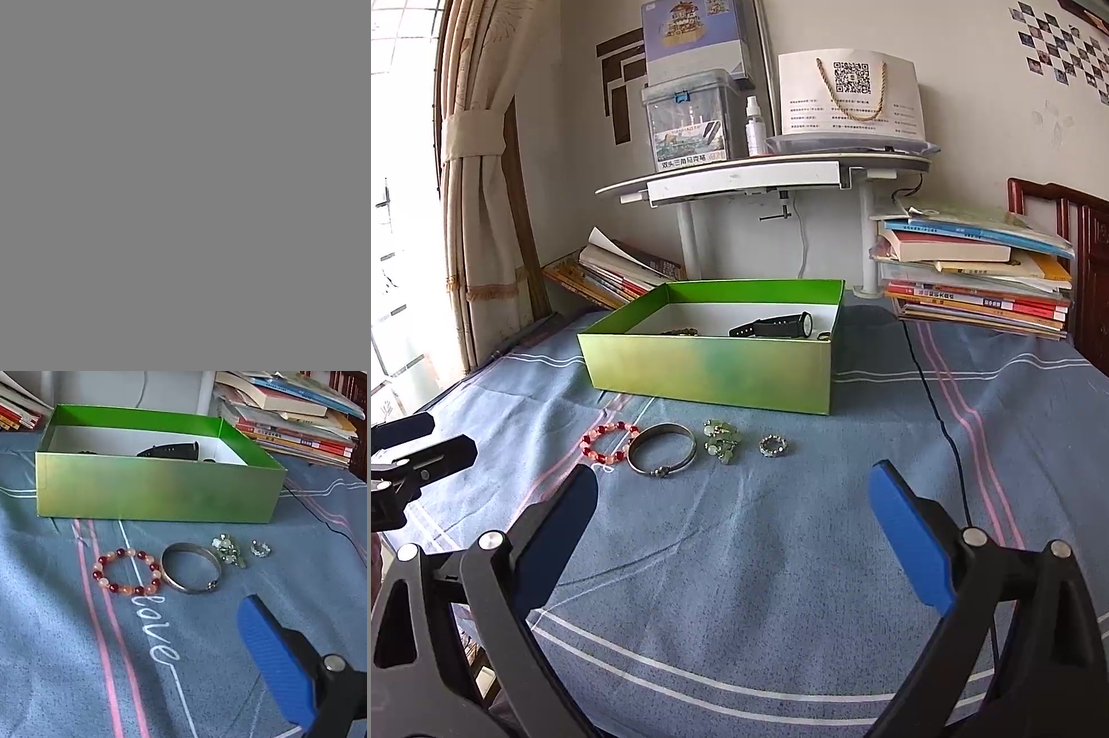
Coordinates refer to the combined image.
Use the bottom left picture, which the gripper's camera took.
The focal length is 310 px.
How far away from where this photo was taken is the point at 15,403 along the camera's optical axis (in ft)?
1.42

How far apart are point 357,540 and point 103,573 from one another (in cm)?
35.3

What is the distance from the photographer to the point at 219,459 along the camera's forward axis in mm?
492

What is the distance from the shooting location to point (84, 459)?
0.875 feet

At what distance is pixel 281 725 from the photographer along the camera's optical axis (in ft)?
0.60

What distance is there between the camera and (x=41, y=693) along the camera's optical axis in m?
0.16

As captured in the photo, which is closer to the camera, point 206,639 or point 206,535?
point 206,639

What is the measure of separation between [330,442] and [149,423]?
1.355ft

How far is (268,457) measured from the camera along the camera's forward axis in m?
0.37

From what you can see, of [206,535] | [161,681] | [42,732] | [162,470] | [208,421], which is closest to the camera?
[42,732]

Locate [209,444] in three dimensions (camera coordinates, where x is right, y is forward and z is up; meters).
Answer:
(0.048, 0.497, 0.181)

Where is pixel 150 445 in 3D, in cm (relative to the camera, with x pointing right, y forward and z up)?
(-4.9, 46.4, 16.9)

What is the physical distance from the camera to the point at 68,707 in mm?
162

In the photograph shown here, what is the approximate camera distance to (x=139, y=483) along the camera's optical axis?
300 millimetres

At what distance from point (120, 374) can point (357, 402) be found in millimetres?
798

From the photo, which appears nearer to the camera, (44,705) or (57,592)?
(44,705)

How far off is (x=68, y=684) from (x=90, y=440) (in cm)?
37.0
